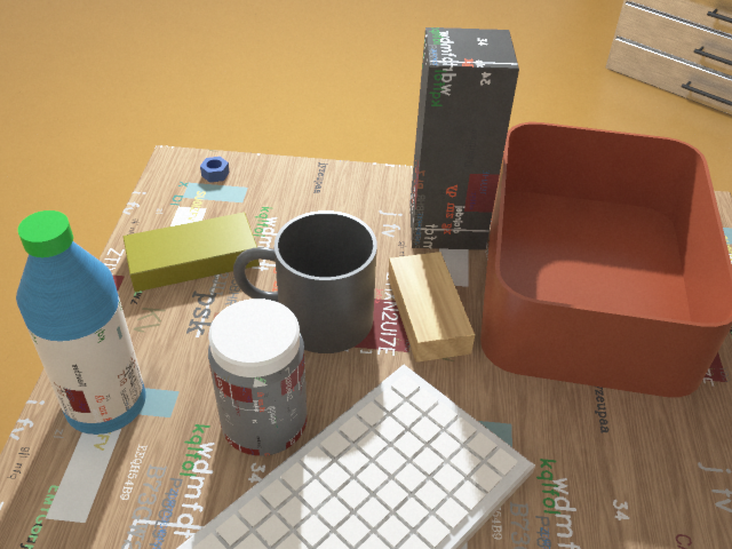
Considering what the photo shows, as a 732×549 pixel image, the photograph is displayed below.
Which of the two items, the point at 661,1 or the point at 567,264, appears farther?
the point at 661,1

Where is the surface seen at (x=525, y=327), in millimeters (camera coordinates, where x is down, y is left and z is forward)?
(41, -123, 593)

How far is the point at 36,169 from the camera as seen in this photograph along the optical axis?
5.905 feet

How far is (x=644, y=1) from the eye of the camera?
6.638 ft

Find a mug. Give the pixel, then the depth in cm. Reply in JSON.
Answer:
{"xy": [321, 300], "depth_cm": 59.7}

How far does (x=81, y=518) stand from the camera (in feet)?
1.75

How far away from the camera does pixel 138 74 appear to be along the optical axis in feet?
6.94

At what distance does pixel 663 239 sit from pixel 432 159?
0.26 metres

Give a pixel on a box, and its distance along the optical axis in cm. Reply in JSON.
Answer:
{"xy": [460, 135], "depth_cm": 64.6}

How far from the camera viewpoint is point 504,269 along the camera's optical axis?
0.72 metres

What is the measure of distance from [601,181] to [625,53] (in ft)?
5.03

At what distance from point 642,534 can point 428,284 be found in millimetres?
258

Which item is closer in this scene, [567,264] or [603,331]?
[603,331]

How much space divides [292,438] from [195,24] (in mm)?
2025

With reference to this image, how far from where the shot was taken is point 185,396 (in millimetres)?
608

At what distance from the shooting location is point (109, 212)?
1.70 metres

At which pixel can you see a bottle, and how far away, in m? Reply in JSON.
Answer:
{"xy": [78, 327], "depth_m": 0.500}

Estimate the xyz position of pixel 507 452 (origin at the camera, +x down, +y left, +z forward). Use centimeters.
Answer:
(13.0, -10.4, 56.3)

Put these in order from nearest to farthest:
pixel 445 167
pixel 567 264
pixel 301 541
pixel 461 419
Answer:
pixel 301 541 < pixel 461 419 < pixel 445 167 < pixel 567 264

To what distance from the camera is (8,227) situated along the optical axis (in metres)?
1.66

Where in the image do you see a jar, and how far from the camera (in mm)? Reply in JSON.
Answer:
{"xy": [259, 375], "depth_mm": 503}
